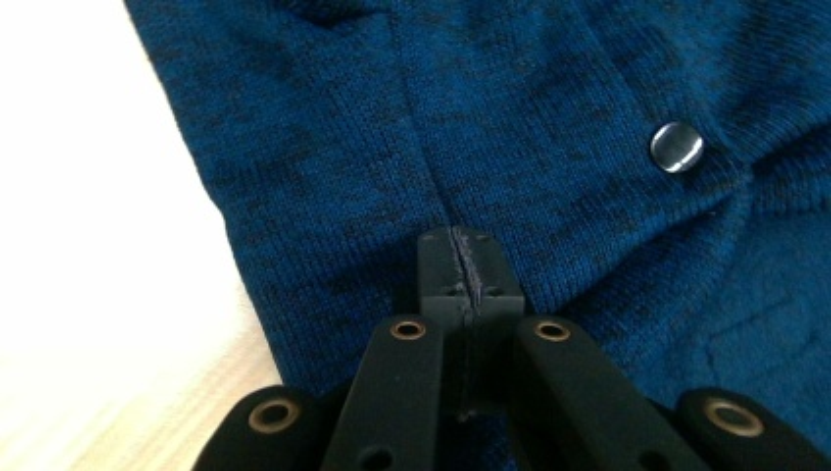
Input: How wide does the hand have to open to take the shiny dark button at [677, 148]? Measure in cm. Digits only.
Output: 1.5
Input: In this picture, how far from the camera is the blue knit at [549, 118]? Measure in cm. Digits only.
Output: 12.4
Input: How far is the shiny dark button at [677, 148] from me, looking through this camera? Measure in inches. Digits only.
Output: 5.0
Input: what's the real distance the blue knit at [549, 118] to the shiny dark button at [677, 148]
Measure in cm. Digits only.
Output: 4.0
